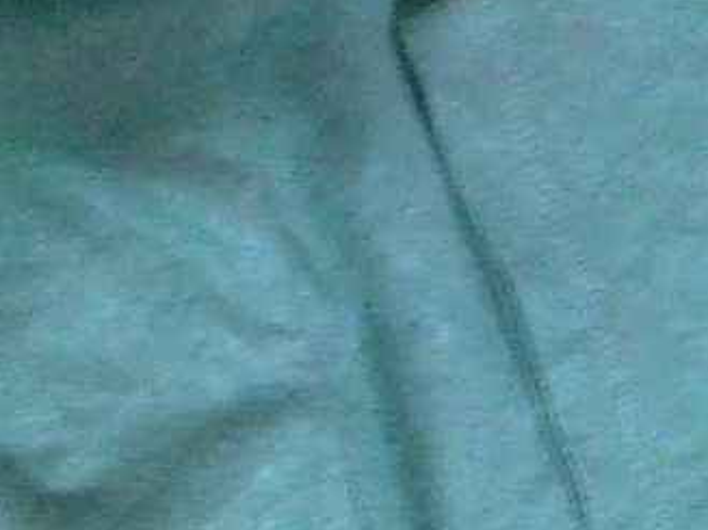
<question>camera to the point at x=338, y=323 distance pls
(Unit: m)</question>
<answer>0.170 meters</answer>
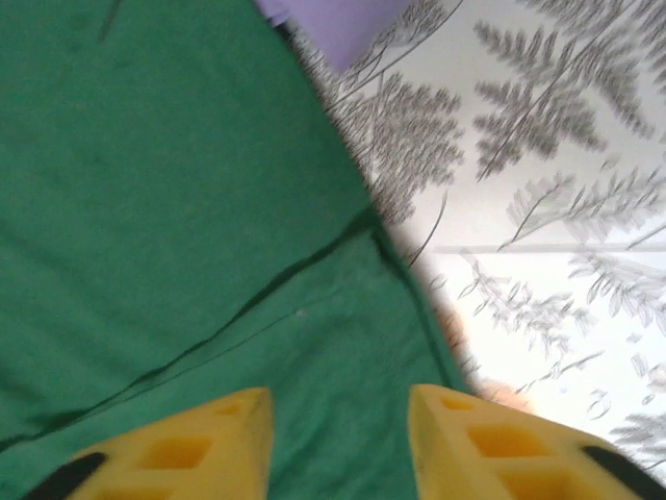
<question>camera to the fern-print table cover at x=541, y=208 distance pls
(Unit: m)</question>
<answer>0.143 meters</answer>
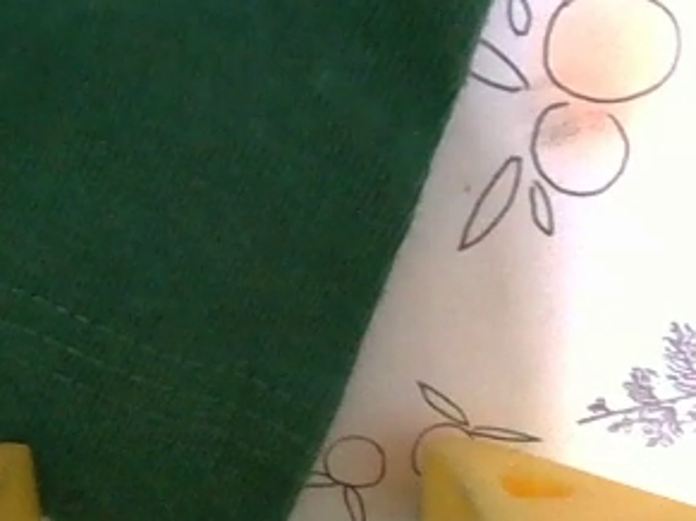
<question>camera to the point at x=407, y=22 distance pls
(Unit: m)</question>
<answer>0.084 meters</answer>
